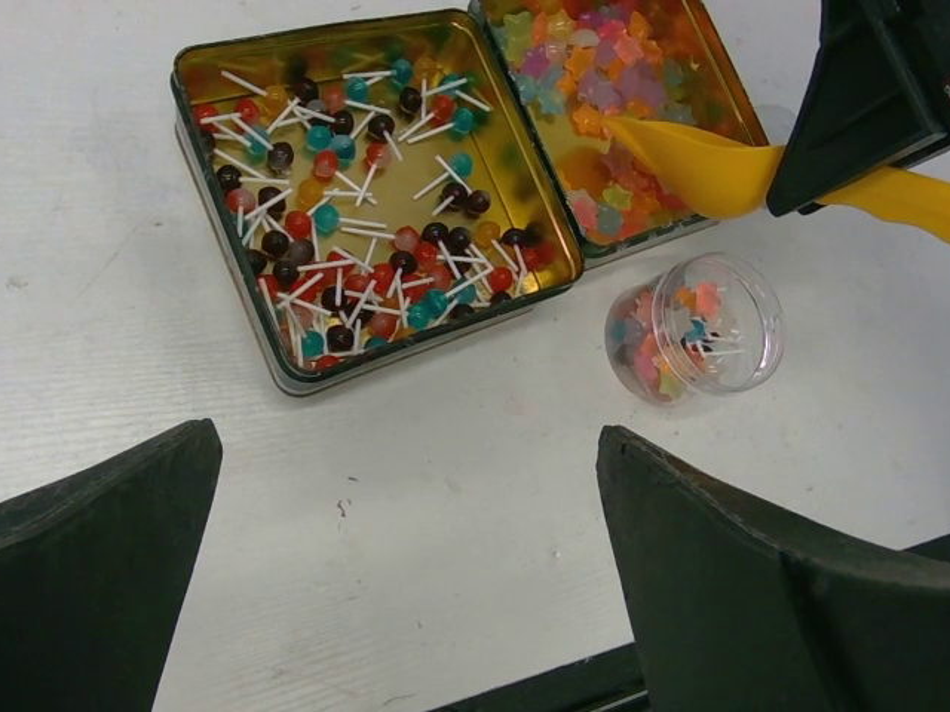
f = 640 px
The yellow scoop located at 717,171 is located 0.275 metres from the end effector's fingertips.
